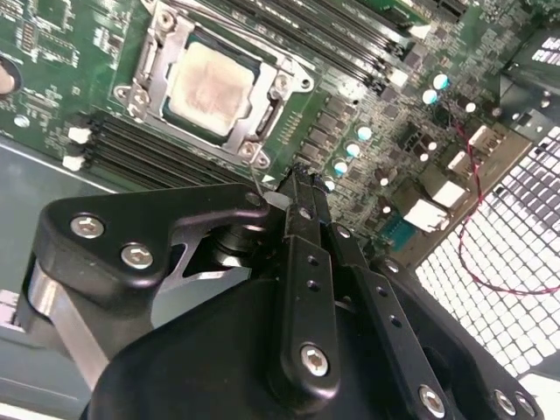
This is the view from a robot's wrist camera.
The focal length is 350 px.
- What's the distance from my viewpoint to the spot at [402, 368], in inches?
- Roughly 2.7 in from the viewpoint.
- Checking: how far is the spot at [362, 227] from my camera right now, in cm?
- Roughly 25.4 cm.
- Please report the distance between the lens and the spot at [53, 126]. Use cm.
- 21.7 cm, roughly.
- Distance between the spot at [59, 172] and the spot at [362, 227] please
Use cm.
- Best guess: 21.0 cm.
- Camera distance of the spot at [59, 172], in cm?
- It's about 22.4 cm away.
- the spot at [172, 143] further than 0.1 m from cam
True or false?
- True
